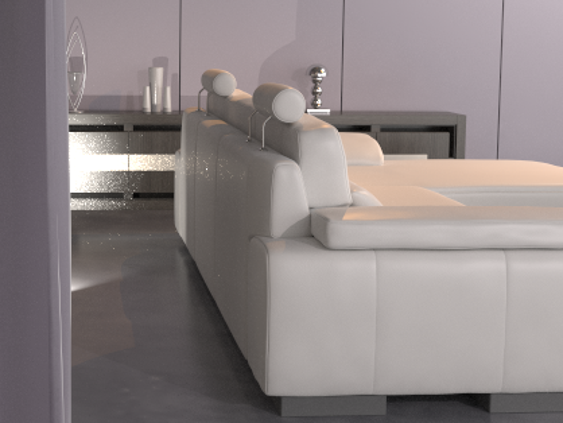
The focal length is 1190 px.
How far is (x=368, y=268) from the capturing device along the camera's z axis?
124 inches

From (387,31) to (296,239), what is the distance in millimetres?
4320

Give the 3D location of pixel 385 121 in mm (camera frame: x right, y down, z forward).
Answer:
(605, -525, 7025)

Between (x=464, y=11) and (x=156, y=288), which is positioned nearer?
(x=156, y=288)

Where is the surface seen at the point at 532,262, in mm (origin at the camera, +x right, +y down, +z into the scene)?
(659, 131, 3224)

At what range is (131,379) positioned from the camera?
3.49m

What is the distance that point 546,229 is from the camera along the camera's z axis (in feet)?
10.5

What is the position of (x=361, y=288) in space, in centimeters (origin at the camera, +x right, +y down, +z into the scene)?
(21, 20, 314)

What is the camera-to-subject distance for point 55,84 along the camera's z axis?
5.34 feet

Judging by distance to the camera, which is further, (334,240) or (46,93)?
(334,240)

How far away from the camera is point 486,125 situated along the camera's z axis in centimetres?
756

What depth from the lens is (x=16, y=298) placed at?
148cm

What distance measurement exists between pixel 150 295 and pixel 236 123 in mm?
747

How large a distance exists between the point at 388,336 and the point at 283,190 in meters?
0.48

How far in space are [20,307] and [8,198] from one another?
0.46 ft

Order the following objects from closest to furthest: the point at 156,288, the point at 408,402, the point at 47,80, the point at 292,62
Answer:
the point at 47,80 → the point at 408,402 → the point at 156,288 → the point at 292,62

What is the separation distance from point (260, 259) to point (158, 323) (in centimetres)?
109

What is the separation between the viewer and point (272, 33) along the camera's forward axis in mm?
7247

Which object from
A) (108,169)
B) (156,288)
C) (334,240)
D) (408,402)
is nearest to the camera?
(334,240)

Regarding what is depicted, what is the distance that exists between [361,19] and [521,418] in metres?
4.42

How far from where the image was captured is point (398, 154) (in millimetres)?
7054

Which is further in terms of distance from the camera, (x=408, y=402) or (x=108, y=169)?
(x=108, y=169)

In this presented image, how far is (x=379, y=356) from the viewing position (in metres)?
3.18
